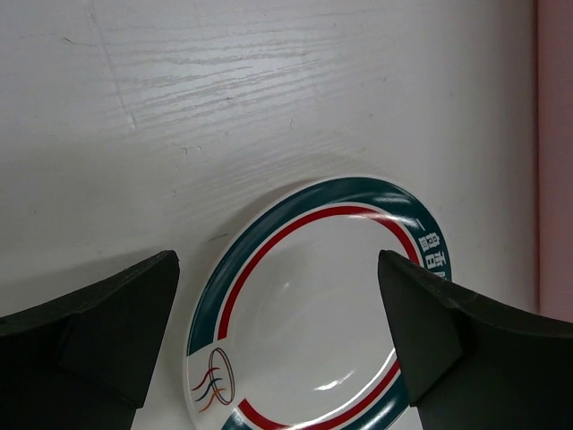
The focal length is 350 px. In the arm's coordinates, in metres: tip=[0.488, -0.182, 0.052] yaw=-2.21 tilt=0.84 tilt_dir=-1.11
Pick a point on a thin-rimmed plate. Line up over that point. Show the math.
Thin-rimmed plate: at (291, 349)
Where the gripper would land: (255, 246)
Gap right in the picture ≈ 0.025 m
Gap up in the picture ≈ -0.066 m
Picture right, in the arm's axes = (cos(yaw), sin(yaw)) = (cos(-2.21), sin(-2.21)) = (-0.597, -0.803)
Picture up, in the arm's axes = (-sin(yaw), cos(yaw)) = (0.803, -0.597)
Move = gap right × picture right + gap up × picture up = 0.025 × (-0.597, -0.803) + (-0.066) × (0.803, -0.597) = (-0.068, 0.019) m
New position = tip + move = (0.488, -0.182) + (-0.068, 0.019) = (0.420, -0.163) m
Distance to move = √((-0.068)² + 0.019²) = 0.071 m
Already lined up (within 0.02 m)? 0.071 ≥ 0.02, so no
